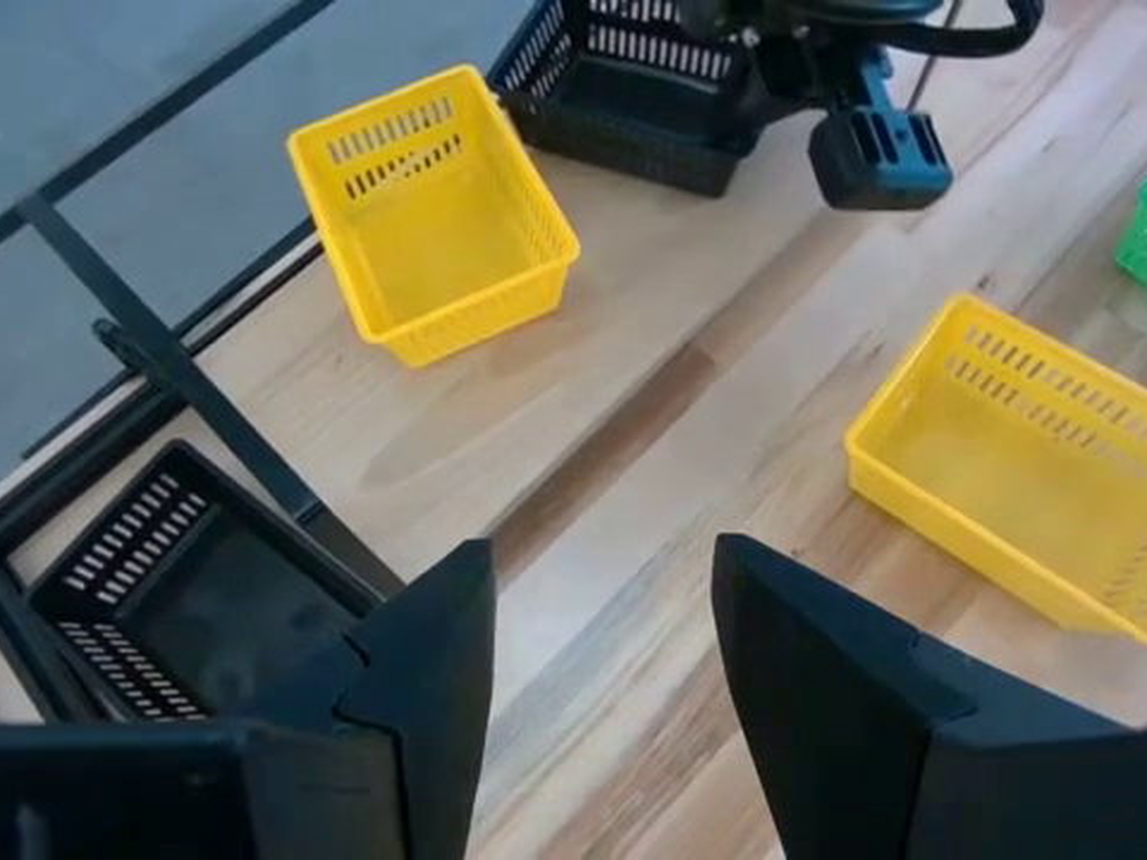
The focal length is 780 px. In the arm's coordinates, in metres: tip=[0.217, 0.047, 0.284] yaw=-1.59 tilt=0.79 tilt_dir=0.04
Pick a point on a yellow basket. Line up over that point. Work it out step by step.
Yellow basket: pixel (1031, 457)
Where the gripper would land: (592, 737)
Error right in the picture ≈ 0.242 m
Error up in the picture ≈ 0.139 m
Picture right, in the arm's axes = (cos(yaw), sin(yaw)) = (cos(-1.59), sin(-1.59)) = (-0.019, -1.000)
Picture up, in the arm's axes = (-sin(yaw), cos(yaw)) = (1.000, -0.019)
Move = error right · picture right + error up · picture up = 0.242 · (-0.019, -1.000) + 0.139 · (1.000, -0.019) = (0.134, -0.245) m
Target = tip + move = (0.217, 0.047) + (0.134, -0.245) = (0.351, -0.198) m
Length of the move = √(0.134² + (-0.245)²) = 0.279 m
Lined up before the move (within 0.02 m)? 0.279 ≥ 0.02, so no
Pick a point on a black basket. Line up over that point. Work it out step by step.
Black basket: pixel (192, 598)
Where the gripper would land: (592, 737)
Error right in the picture ≈ -0.221 m
Error up in the picture ≈ 0.074 m
Picture right, in the arm's axes = (cos(yaw), sin(yaw)) = (cos(-1.59), sin(-1.59)) = (-0.019, -1.000)
Picture up, in the arm's axes = (-sin(yaw), cos(yaw)) = (1.000, -0.019)
Move = error right · picture right + error up · picture up = -0.221 · (-0.019, -1.000) + 0.074 · (1.000, -0.019) = (0.078, 0.220) m
Target = tip + move = (0.217, 0.047) + (0.078, 0.220) = (0.295, 0.267) m
Length of the move = √(0.078² + 0.220²) = 0.233 m
Lined up before the move (within 0.02 m)? 0.233 ≥ 0.02, so no
